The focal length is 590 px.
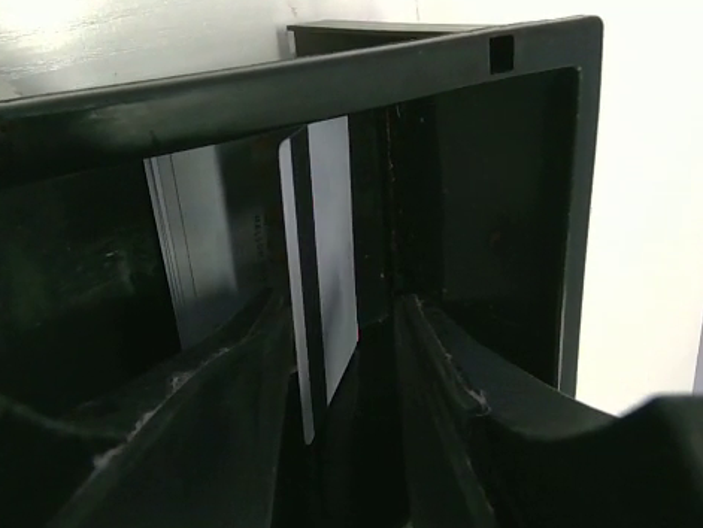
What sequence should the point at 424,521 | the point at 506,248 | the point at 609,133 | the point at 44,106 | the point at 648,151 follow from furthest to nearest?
the point at 648,151, the point at 609,133, the point at 506,248, the point at 424,521, the point at 44,106

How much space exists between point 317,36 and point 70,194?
7.6 centimetres

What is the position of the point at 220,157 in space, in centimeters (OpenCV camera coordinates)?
(-3.7, -3.0, 16.5)

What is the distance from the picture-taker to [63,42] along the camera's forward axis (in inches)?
5.29

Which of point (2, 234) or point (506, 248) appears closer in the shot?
point (2, 234)

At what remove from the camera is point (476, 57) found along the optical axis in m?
0.110

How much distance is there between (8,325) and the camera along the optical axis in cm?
14.9

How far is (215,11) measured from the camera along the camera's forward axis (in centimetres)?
15.1

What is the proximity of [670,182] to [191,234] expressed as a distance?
275mm

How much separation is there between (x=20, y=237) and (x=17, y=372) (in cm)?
3.7

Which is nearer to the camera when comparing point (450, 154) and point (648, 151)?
point (450, 154)

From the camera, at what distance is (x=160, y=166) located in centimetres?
15.6

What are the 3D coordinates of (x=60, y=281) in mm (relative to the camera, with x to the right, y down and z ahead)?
(-75, 4, 152)

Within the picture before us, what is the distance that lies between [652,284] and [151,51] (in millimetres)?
316

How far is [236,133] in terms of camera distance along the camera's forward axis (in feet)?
0.296

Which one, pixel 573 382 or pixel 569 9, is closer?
pixel 573 382

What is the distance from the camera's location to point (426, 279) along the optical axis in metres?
0.192

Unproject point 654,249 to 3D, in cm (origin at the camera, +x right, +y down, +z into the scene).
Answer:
(17.5, -0.8, 33.7)

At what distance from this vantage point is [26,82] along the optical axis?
0.438ft

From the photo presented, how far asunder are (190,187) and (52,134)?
0.290 ft

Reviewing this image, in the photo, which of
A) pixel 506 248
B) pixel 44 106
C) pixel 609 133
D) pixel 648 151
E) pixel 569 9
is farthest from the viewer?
pixel 648 151

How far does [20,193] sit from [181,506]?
0.109m

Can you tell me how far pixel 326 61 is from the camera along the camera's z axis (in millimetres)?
94
